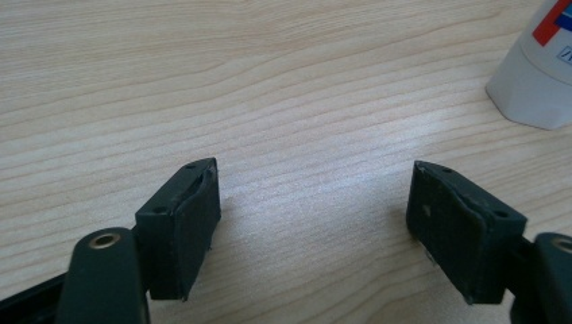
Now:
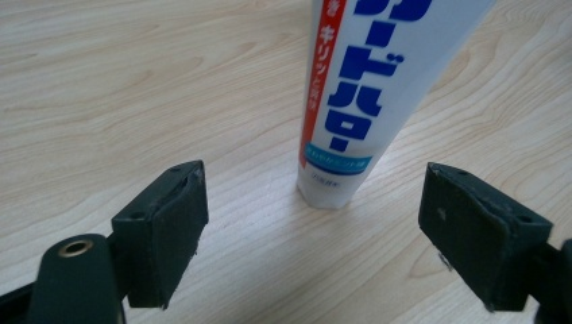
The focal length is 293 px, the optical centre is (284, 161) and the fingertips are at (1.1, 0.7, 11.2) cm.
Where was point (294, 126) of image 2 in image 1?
[478, 27]
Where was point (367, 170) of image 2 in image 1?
out of view
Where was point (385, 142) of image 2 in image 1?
out of view
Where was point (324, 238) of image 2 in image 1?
[531, 160]
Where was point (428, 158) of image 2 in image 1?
out of view
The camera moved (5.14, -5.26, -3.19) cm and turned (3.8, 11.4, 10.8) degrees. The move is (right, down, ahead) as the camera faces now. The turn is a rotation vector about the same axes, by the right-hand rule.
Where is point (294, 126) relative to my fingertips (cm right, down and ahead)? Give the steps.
Match in image 1: (478, 27)
Lens distortion: small
Corrected for the turn = (478, 27) rotated by (-3.8, -11.4, -10.8) degrees = (377, 36)
Disparity in y = 36 - 126 = -90 px
Pixels from centre = 36 - 161 = -125 px
Depth = (focal length * move down - pixels from centre * move ahead) / disparity = (293 * (-5.26) - (-125) * (-3.19)) / (-90) = (-1541.18 - 398.75) / (-90) = -1939.93 / (-90) = 21.6 cm
Right of the camera = (x - centre x) * depth / focal length = (294 - 284) * 21.6 / 293 = 0.7 cm
Down from the camera = (y - centre y) * depth / focal length = (126 - 161) * 21.6 / 293 = -2.6 cm
From the fingertips = (right, down, depth) - fingertips = (0.7, -2.6, 21.6) - (1.1, 0.7, 11.2) = (-0.4, -3.3, 10.4) cm
Between the fingers? no
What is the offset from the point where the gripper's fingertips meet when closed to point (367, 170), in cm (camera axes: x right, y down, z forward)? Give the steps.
Match in image 1: out of view, so can't triangulate
Depth by eye: about 14.2 cm
Right of the camera = (x - centre x) * depth / focal length = (367 - 284) * 14.2 / 293 = 4.0 cm
Down from the camera = (y - centre y) * depth / focal length = (170 - 161) * 14.2 / 293 = 0.4 cm
From the fingertips = (right, down, depth) - fingertips = (4.0, 0.4, 14.2) - (1.1, 0.7, 11.2) = (2.9, -0.3, 3.0) cm
Between the fingers? no
